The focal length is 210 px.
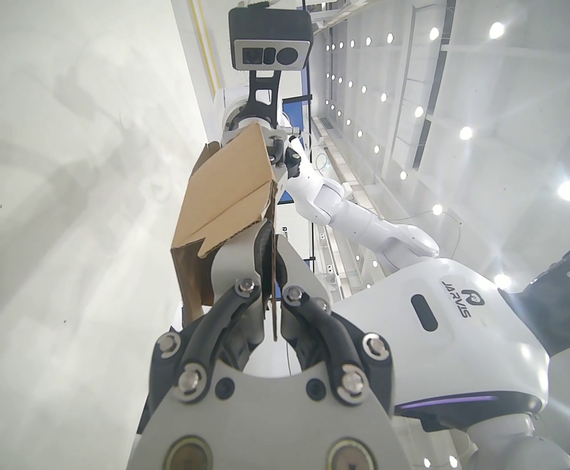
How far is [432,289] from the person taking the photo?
369 mm

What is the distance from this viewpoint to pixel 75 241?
212 millimetres

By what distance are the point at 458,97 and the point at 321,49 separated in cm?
431.0

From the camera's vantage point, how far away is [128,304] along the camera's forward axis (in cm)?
27.8

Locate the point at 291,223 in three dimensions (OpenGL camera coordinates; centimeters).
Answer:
(34.6, 27.2, -383.7)

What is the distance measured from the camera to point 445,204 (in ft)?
13.008

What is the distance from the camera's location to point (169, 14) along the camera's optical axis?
1.377ft

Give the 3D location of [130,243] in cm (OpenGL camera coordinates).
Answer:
(-19.8, -0.6, -29.2)

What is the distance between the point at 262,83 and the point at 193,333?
0.847 feet

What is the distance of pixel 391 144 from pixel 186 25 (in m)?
4.798

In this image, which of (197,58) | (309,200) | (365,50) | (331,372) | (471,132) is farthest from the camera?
(365,50)

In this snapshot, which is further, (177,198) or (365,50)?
(365,50)

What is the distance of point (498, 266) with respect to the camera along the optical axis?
319.8 cm

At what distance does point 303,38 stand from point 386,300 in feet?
1.417

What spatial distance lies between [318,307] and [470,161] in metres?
4.813

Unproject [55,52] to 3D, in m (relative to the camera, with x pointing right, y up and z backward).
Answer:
(-0.221, 0.190, -0.186)

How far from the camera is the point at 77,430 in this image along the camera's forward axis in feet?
0.589

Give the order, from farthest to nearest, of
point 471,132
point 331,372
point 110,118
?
1. point 471,132
2. point 110,118
3. point 331,372

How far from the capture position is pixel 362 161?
20.366 feet

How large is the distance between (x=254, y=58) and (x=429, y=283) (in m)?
0.435

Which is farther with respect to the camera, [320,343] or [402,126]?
[402,126]

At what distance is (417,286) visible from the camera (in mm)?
391

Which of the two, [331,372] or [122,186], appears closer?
[331,372]
